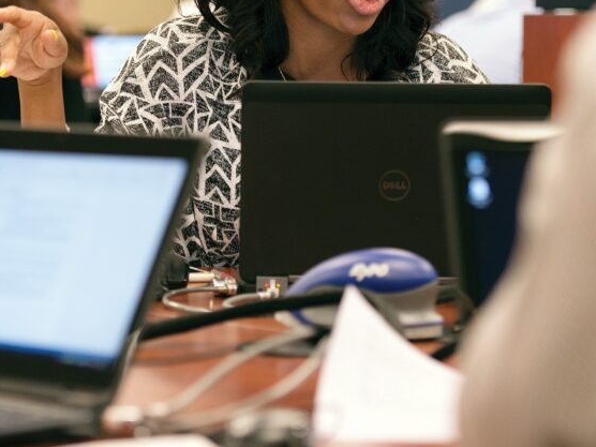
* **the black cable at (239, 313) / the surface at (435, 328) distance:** 0.2 meters
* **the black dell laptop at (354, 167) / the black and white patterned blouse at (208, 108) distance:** 0.5 meters
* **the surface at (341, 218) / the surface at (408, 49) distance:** 0.6 meters
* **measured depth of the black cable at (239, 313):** 2.0 meters
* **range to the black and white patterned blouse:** 2.6 meters
